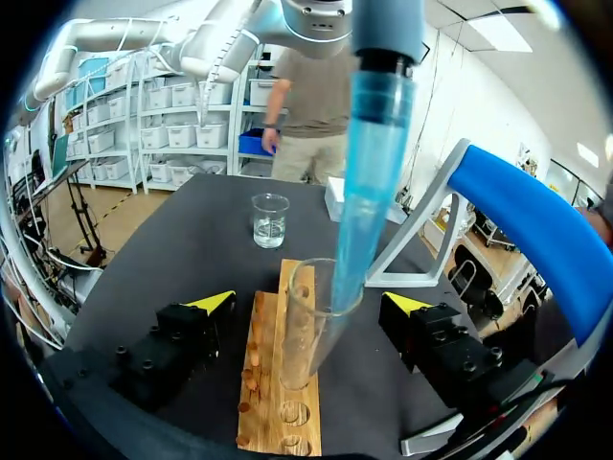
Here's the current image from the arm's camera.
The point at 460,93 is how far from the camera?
Approx. 1.682 m

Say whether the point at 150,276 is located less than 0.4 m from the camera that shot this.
Yes

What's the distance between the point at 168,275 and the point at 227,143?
Approx. 1.834 m

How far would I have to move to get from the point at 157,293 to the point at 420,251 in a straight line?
Approx. 0.541 m

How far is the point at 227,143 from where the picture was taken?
Approx. 1.760 m

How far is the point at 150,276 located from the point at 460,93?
Approx. 3.220 m

